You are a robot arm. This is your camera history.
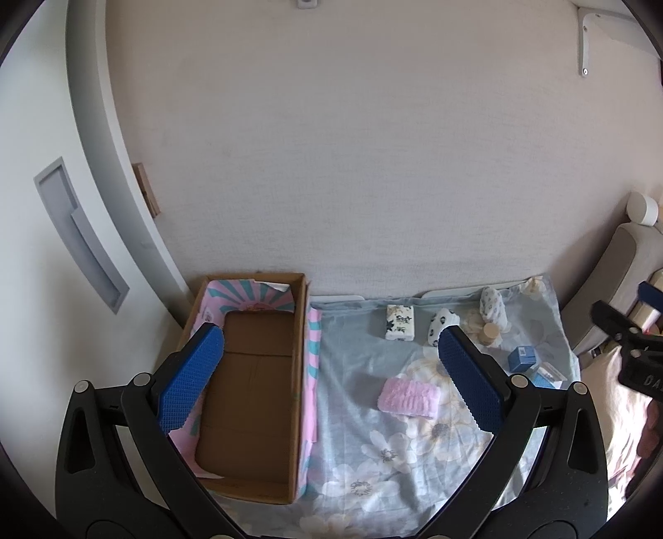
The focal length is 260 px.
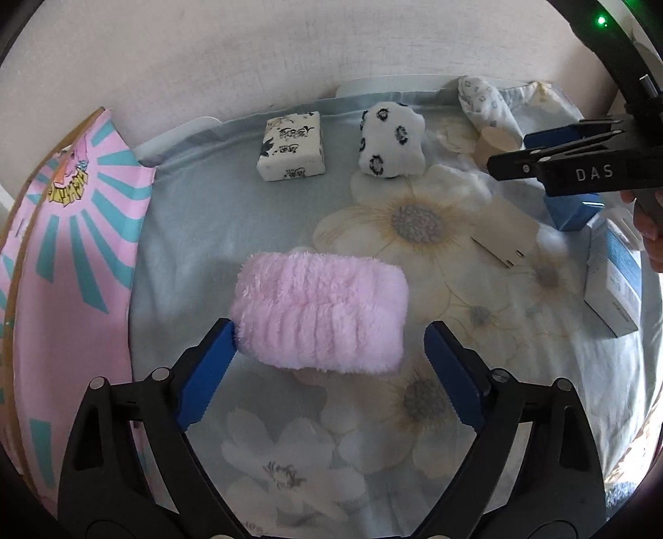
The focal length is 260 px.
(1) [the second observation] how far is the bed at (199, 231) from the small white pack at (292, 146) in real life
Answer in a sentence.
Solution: From the small white pack at (292, 146) to the bed at (199, 231) it is 0.098 m.
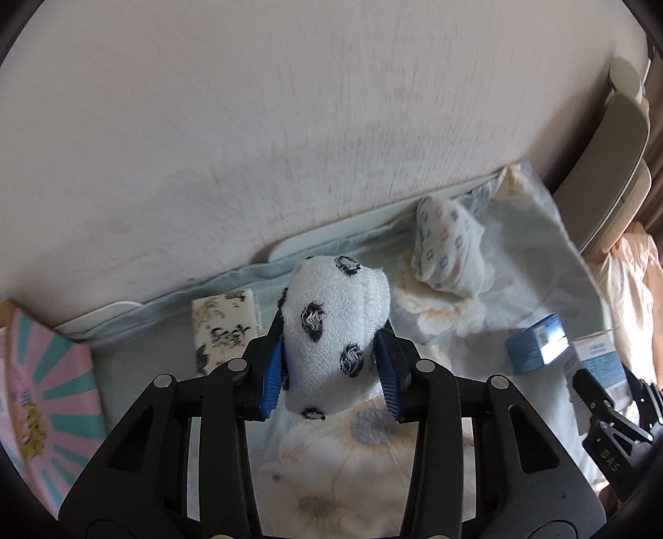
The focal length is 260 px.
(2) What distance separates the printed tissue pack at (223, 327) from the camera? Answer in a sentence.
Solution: The printed tissue pack at (223, 327) has a depth from the camera of 0.154 m.
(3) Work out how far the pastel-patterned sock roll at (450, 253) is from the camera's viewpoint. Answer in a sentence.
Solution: From the viewpoint of this photo, the pastel-patterned sock roll at (450, 253) is 0.171 m away.
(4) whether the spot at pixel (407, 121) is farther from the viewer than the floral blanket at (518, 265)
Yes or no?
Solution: no
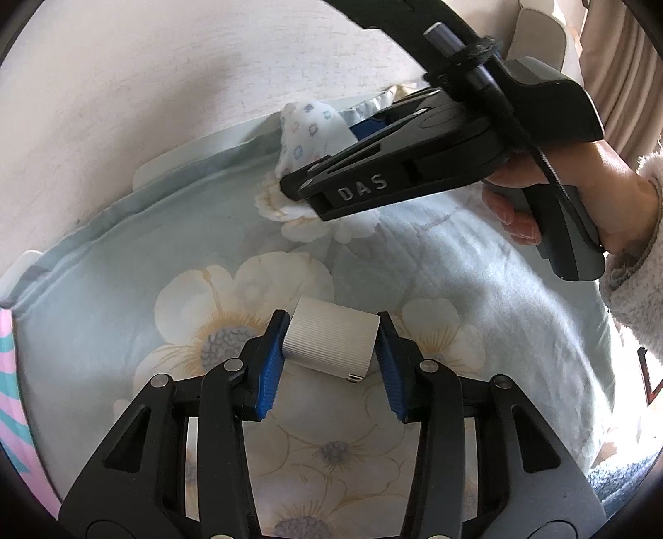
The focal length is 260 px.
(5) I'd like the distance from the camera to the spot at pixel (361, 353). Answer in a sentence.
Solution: The spot at pixel (361, 353) lies at roughly 0.096 m from the camera.
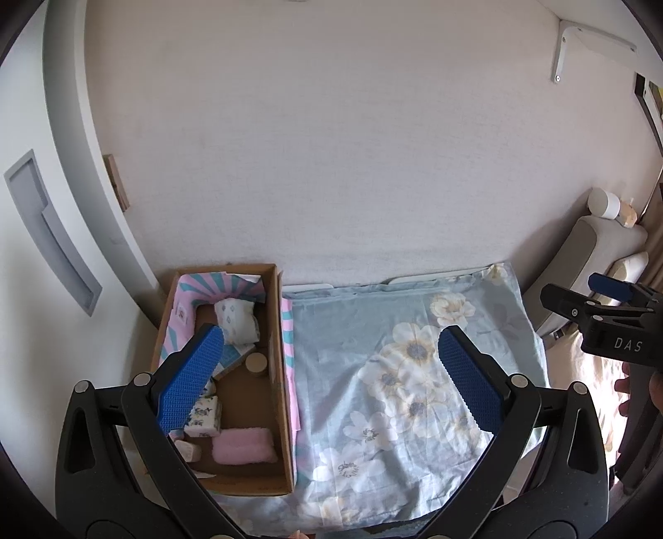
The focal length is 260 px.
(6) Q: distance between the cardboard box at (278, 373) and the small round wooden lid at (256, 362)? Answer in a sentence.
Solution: The distance of the cardboard box at (278, 373) from the small round wooden lid at (256, 362) is about 0.092 m.
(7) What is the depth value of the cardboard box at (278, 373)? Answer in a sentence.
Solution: The z-distance from the camera to the cardboard box at (278, 373) is 0.282 m.
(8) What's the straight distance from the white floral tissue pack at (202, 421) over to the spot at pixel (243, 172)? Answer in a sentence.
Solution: The actual distance between the white floral tissue pack at (202, 421) and the spot at pixel (243, 172) is close to 0.334 m.
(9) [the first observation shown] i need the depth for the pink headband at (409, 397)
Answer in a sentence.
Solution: From where the picture was taken, the pink headband at (409, 397) is about 0.337 m away.
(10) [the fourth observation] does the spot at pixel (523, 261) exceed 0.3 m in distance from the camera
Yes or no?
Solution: no
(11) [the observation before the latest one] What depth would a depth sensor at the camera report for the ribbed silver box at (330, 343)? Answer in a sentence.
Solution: Relative to the camera, the ribbed silver box at (330, 343) sits at a depth of 0.098 m.
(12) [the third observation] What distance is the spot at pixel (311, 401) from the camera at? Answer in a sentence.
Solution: Looking through the camera, the spot at pixel (311, 401) is about 0.103 m away.
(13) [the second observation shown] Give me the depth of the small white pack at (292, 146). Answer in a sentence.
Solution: The small white pack at (292, 146) has a depth from the camera of 0.179 m.
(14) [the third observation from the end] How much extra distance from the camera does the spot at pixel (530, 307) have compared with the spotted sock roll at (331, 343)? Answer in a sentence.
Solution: The extra depth of the spot at pixel (530, 307) over the spotted sock roll at (331, 343) is 0.078 m.
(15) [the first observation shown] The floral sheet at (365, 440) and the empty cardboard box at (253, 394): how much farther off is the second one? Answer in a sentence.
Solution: From the viewpoint, the empty cardboard box at (253, 394) is farther than the floral sheet at (365, 440) by approximately 0.055 m.
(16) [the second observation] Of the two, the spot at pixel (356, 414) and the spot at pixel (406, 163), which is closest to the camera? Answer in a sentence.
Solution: Of the spot at pixel (356, 414) and the spot at pixel (406, 163), the lower depth value goes to the spot at pixel (356, 414).
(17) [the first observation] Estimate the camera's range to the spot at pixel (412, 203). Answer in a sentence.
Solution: The depth of the spot at pixel (412, 203) is 0.308 m.
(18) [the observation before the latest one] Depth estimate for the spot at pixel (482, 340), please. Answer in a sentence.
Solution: The scene depth at the spot at pixel (482, 340) is 0.129 m.
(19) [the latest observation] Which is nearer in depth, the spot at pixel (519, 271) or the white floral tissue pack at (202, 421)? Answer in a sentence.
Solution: In the comparison between the spot at pixel (519, 271) and the white floral tissue pack at (202, 421), the closer to the camera is the white floral tissue pack at (202, 421).
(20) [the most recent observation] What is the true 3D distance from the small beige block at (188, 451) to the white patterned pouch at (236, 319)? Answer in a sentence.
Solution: As the crow flies, the small beige block at (188, 451) to the white patterned pouch at (236, 319) is 0.218 m.
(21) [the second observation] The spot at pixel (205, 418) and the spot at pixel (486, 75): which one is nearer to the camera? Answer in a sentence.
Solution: Between the spot at pixel (205, 418) and the spot at pixel (486, 75), the one more in the foreground is the spot at pixel (205, 418).
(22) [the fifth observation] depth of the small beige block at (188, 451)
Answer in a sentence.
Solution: The small beige block at (188, 451) has a depth from the camera of 0.243 m.
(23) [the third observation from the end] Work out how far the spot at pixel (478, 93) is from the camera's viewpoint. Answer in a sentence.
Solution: The spot at pixel (478, 93) appears at a camera distance of 0.123 m.
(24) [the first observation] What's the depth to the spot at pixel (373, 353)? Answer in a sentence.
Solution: The spot at pixel (373, 353) is at a depth of 0.401 m.
